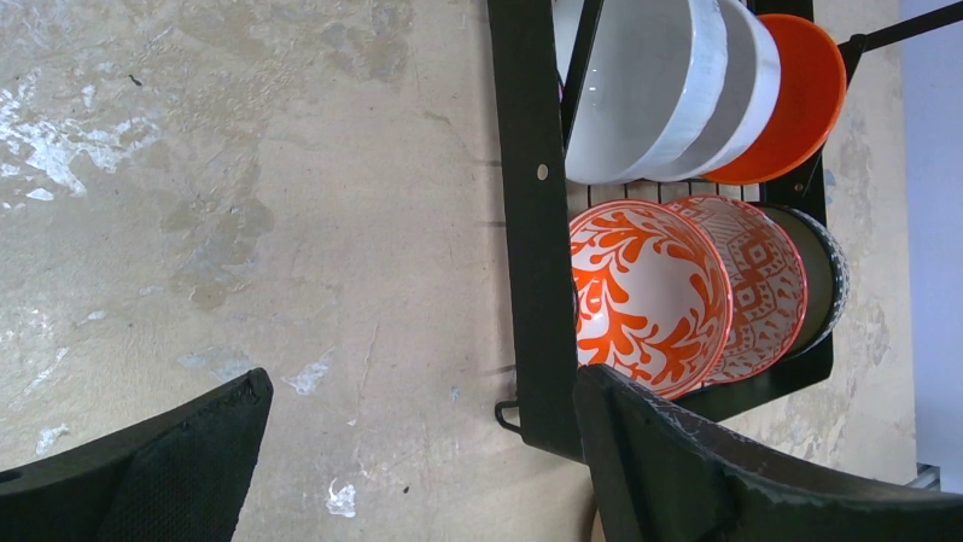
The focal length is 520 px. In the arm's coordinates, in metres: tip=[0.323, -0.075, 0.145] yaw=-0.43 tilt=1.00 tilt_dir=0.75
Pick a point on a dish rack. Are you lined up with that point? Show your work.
Dish rack: at (546, 198)
Going straight down, the gripper lands at: (306, 351)
Error right in the picture ~ 0.103 m
Error up in the picture ~ 0.079 m
Picture right, in the arm's axes = (cos(yaw), sin(yaw)) = (cos(-0.43), sin(-0.43)) = (0.909, -0.417)
Picture up, in the arm's axes = (-sin(yaw), cos(yaw)) = (0.417, 0.909)
Move = error right * picture right + error up * picture up = 0.103 * (0.909, -0.417) + 0.079 * (0.417, 0.909) = (0.127, 0.029) m
Goal = tip + move = (0.323, -0.075) + (0.127, 0.029) = (0.450, -0.046) m
Distance to move = sqrt(0.127**2 + 0.029**2) = 0.130 m
Lined up (within 0.02 m)? 0.130 >= 0.02, so no
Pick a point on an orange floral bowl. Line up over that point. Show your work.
Orange floral bowl: at (754, 246)
Going straight down, the gripper lands at: (306, 351)
Error right in the picture ~ 0.251 m
Error up in the picture ~ 0.064 m
Picture right, in the arm's axes = (cos(yaw), sin(yaw)) = (cos(-0.43), sin(-0.43)) = (0.909, -0.417)
Picture up, in the arm's axes = (-sin(yaw), cos(yaw)) = (0.417, 0.909)
Move = error right * picture right + error up * picture up = 0.251 * (0.909, -0.417) + 0.064 * (0.417, 0.909) = (0.255, -0.046) m
Goal = tip + move = (0.323, -0.075) + (0.255, -0.046) = (0.578, -0.121) m
Distance to move = sqrt(0.255**2 + (-0.046)**2) = 0.259 m
Lined up before the move (within 0.02 m)? 0.259 >= 0.02, so no
